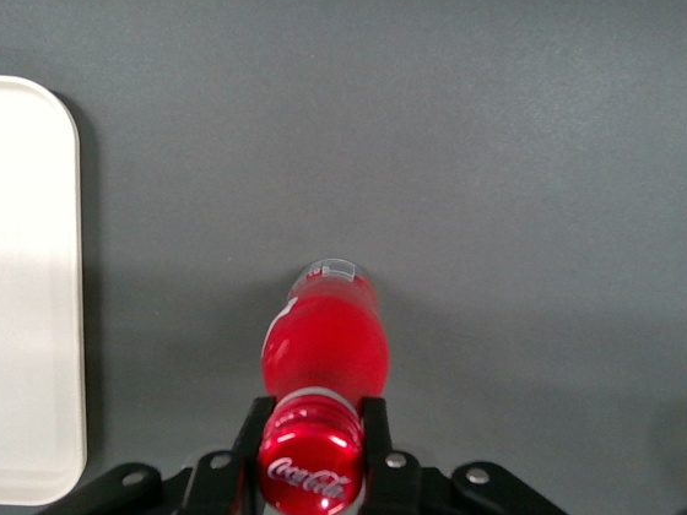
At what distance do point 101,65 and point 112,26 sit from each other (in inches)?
0.88

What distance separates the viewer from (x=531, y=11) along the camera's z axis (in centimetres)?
26.9

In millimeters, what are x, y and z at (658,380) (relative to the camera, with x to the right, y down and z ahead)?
(203, 80, 302)

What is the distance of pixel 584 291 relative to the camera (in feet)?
0.96

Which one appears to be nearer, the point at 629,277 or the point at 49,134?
the point at 49,134

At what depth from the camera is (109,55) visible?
0.27 metres

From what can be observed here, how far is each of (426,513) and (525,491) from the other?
27 mm

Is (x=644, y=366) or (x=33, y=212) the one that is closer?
(x=33, y=212)

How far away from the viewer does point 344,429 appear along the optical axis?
0.12 m

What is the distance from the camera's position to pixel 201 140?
0.27 meters

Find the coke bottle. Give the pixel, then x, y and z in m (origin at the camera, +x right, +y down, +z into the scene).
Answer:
(323,347), at (-0.007, 0.032, 0.167)

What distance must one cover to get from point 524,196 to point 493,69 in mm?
76

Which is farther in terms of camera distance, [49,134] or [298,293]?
[49,134]

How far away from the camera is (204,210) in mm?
279

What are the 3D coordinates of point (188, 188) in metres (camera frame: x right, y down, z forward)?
(-0.091, -0.041, 0.277)

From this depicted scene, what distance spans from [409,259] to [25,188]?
229mm

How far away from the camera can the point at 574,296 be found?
0.29 m

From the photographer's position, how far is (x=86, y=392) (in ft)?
0.96
